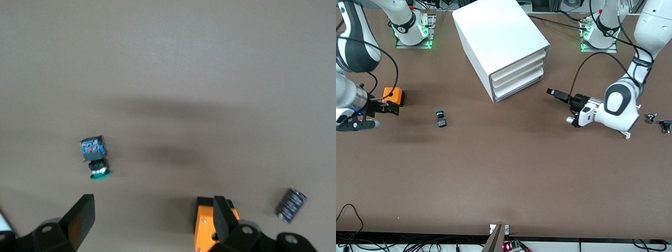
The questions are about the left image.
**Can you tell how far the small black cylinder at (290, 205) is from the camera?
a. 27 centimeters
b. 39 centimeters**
b.

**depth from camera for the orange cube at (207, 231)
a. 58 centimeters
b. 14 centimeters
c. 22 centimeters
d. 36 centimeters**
d.

